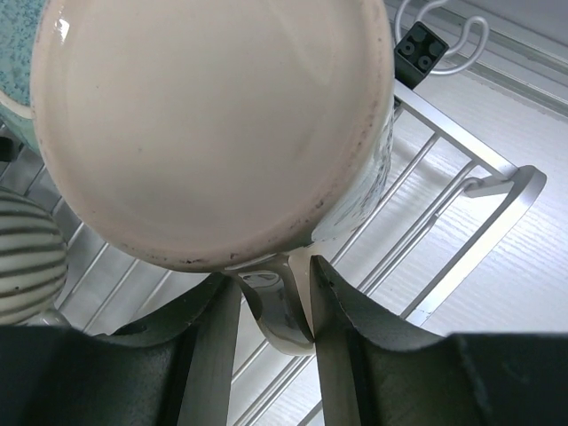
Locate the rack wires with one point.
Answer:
[444,203]

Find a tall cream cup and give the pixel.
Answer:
[213, 124]

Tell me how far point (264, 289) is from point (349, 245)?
13.3 centimetres

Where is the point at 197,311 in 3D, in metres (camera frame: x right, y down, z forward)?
(-0.022, 0.024, 0.087)

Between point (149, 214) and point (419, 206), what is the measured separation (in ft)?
0.627

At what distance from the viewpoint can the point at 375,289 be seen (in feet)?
0.772

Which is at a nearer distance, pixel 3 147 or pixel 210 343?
pixel 210 343

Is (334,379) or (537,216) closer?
(334,379)

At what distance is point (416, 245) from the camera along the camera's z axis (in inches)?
9.04

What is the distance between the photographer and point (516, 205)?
0.137 m

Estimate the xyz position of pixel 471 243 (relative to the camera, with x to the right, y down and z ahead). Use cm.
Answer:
(7.7, 1.1, 14.2)

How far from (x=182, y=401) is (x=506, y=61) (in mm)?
252

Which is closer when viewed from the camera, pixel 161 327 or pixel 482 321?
pixel 161 327

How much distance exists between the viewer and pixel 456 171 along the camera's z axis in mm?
221

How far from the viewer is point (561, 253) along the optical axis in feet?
0.704

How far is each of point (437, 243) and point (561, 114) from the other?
108 mm

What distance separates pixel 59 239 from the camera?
229mm

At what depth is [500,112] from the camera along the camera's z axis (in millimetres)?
216

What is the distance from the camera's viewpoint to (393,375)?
0.049 meters
